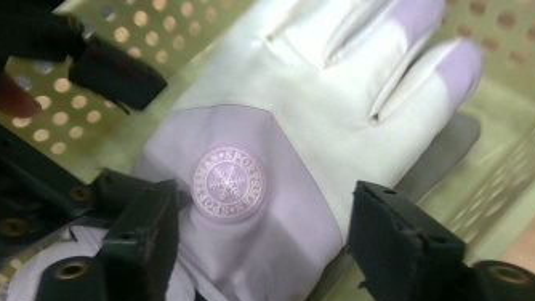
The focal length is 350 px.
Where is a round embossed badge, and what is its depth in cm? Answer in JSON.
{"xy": [229, 183], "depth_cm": 13.2}
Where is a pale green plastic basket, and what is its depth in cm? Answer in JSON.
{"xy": [167, 29], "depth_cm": 22.1}
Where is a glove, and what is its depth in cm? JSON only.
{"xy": [306, 116], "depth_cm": 13.6}
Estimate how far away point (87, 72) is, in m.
0.153
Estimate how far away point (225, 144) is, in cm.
13.4
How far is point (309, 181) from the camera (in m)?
0.131
